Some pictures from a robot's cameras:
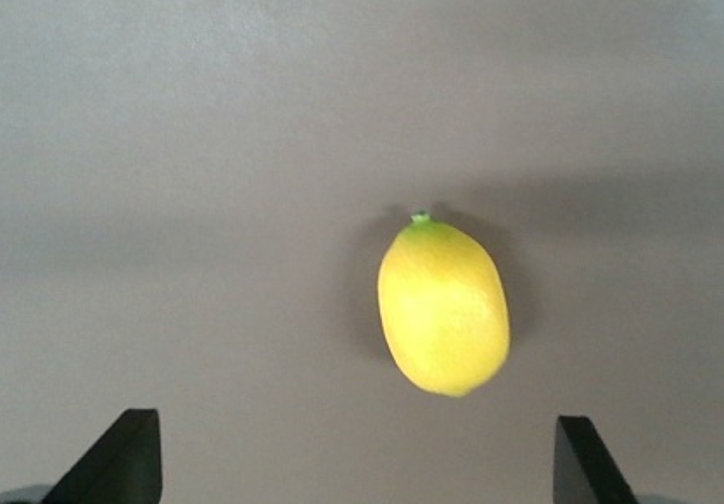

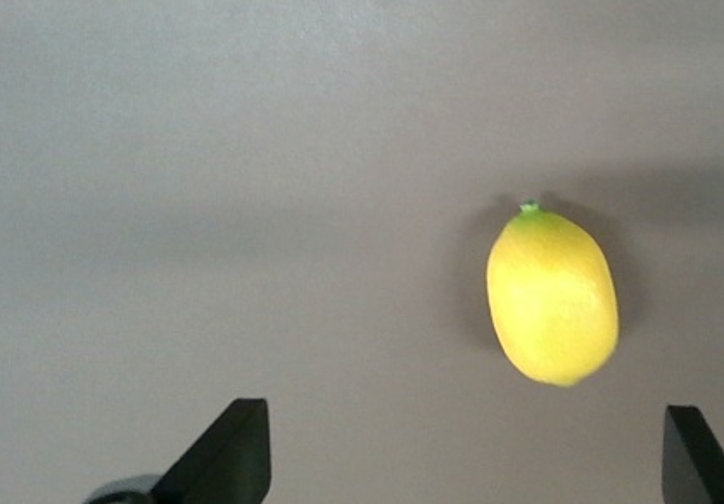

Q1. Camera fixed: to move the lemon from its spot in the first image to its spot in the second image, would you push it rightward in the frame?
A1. Yes.

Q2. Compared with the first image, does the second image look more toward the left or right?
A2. Left.

